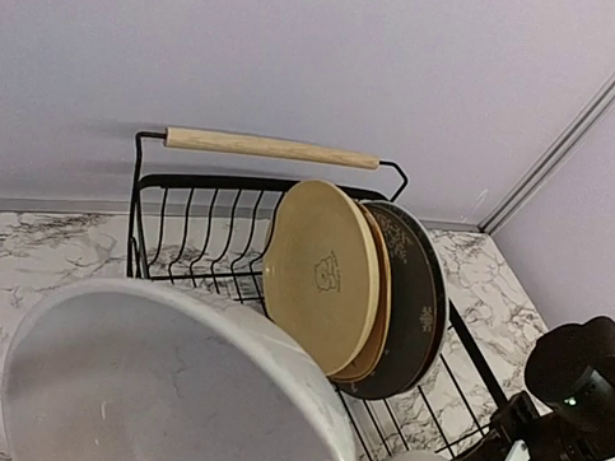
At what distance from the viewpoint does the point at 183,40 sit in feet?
1.420

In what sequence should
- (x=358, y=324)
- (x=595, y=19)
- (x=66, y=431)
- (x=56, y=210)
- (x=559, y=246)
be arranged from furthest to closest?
(x=559, y=246) → (x=595, y=19) → (x=56, y=210) → (x=358, y=324) → (x=66, y=431)

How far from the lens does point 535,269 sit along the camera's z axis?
870 mm

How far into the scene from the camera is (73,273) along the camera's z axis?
450mm

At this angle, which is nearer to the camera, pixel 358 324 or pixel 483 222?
pixel 358 324

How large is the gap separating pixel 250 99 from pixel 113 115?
16.9 centimetres

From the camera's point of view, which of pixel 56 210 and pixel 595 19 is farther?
pixel 595 19

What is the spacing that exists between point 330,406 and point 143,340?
0.072 meters

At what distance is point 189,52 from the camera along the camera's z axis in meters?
0.447

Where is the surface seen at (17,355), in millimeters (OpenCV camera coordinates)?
(-92, 37, 110)

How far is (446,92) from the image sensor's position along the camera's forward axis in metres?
0.613

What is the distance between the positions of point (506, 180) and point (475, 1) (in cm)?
45.9

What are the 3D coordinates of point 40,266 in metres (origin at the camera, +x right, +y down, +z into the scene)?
(-0.310, 0.037, 0.433)

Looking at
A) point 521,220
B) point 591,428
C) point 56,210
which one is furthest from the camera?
point 521,220

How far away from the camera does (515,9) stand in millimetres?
520

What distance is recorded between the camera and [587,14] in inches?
21.71

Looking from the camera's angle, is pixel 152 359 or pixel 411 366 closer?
pixel 152 359

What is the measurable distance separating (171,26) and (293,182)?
222mm

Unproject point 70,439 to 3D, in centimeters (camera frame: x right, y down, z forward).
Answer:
(-8.7, 7.3, 12.7)

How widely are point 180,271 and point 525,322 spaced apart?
65.4 cm

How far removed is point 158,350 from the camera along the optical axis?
0.132 meters

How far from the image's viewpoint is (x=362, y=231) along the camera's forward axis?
36.3cm

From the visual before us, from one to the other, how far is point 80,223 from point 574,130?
91.6 centimetres
